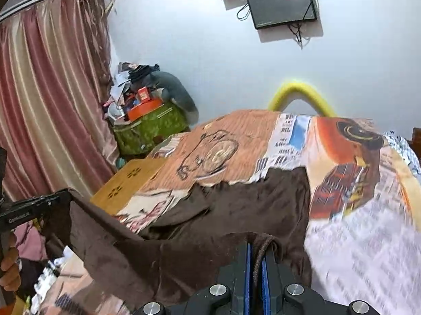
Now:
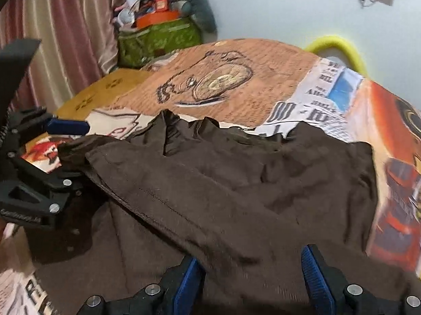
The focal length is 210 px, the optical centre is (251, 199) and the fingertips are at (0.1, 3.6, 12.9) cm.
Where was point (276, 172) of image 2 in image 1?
[263, 195]
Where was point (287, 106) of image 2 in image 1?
[263, 161]
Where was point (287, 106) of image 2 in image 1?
[263, 160]
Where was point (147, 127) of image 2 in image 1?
[188, 195]
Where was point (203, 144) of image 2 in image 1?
[225, 195]
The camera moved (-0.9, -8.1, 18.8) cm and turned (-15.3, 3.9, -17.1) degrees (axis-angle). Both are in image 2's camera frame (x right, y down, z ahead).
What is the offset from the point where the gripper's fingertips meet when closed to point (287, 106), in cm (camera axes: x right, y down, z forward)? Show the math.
In image 1: (263, 161)
Lens distortion: too large to triangulate
Depth by eye: about 28.5 cm
Right of the camera: about 5.3 cm
Down from the camera: about -13.6 cm
From the fingertips = (right, down, depth) - fingertips = (5.3, -13.6, 28.5) - (0.1, 3.6, 12.9) = (5.2, -17.2, 15.6) cm
Between the fingers? no
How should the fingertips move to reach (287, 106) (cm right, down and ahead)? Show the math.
In image 1: (263, 160)
Lens distortion: too large to triangulate
Depth by eye: about 28.5 cm
Right of the camera: about 5.3 cm
Down from the camera: about -13.7 cm
From the fingertips = (right, down, depth) - fingertips = (5.3, -13.7, 28.5) - (0.1, 3.6, 12.9) = (5.2, -17.3, 15.6) cm
Between the fingers? no
